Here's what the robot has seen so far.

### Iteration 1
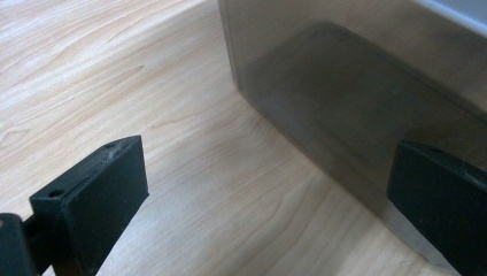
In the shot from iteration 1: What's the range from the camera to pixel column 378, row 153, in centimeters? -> 10

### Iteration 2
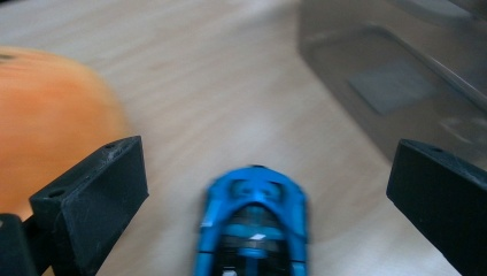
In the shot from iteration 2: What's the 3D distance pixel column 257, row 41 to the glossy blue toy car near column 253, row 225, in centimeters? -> 21
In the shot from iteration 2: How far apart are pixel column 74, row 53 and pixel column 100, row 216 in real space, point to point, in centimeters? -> 29
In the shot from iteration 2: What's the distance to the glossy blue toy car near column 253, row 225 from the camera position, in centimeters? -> 15
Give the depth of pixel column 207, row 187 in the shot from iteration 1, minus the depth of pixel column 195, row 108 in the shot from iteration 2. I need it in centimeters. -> -8
